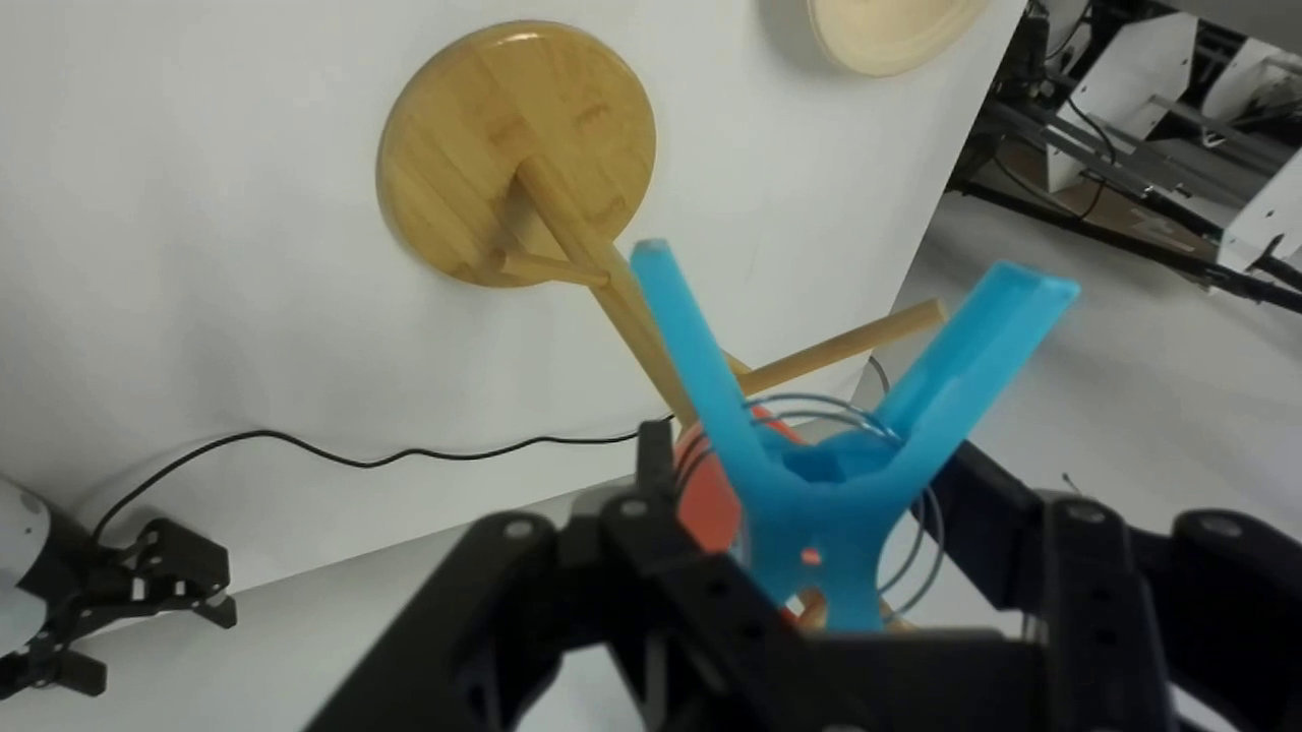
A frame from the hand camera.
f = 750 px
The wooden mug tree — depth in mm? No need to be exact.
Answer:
The camera is 413mm from the wooden mug tree.
